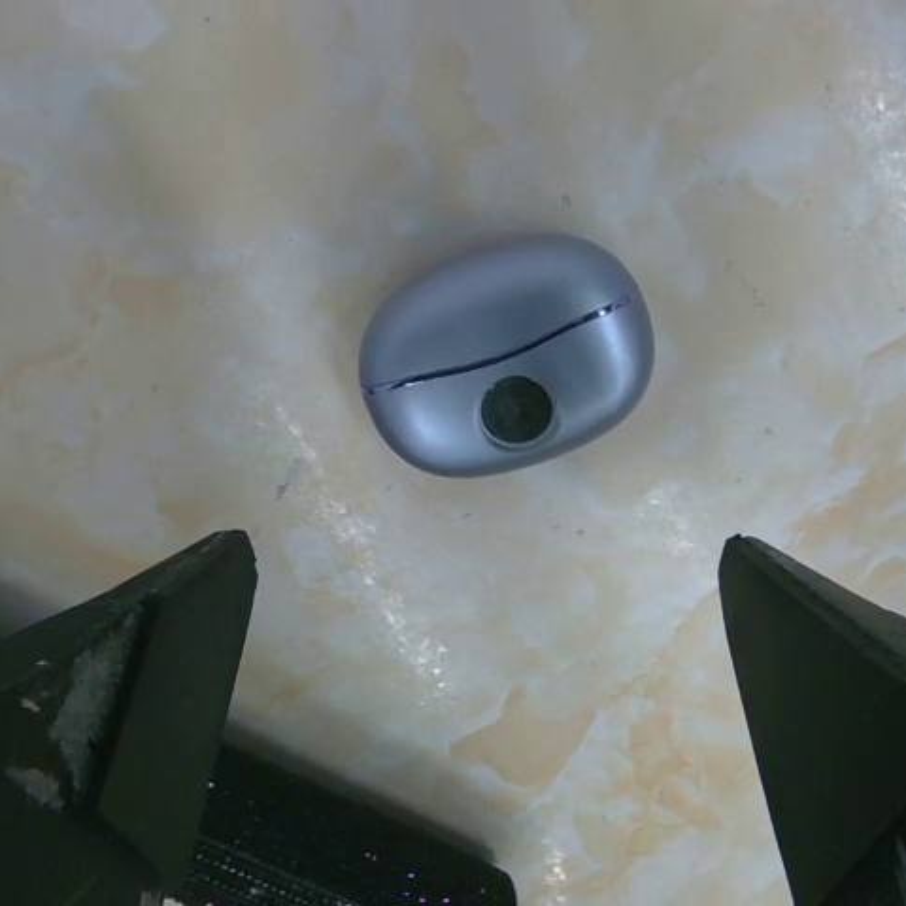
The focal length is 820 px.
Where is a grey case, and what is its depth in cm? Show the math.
Pixel: (508, 348)
Opposite edges: (366, 403), (646, 310)
Size in pixels = sqrt((646 - 366)^2 + (403 - 310)^2) = 295 px
Physical size ≈ 6.1 cm
Depth = focal length * physical size / size in pixels = 820 * 6.1 / 295 = 17.0 cm
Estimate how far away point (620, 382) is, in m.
0.167
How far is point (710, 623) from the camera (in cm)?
21.3
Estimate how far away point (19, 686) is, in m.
0.079
